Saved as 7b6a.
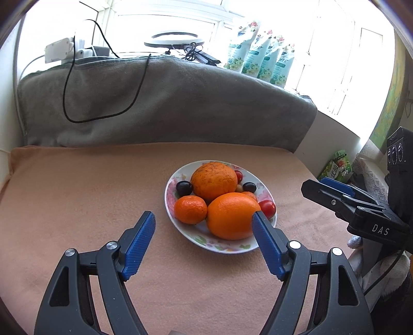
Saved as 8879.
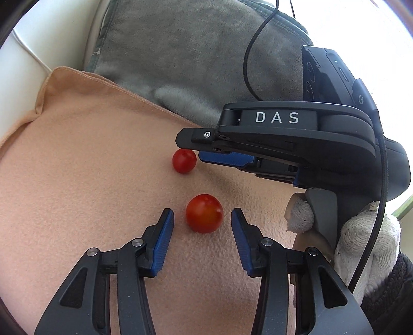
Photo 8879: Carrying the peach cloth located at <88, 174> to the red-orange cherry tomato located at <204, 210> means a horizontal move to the right in the frame.
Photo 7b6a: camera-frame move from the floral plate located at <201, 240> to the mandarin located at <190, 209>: 0.5 in left, 1.6 in up and 0.0 in back
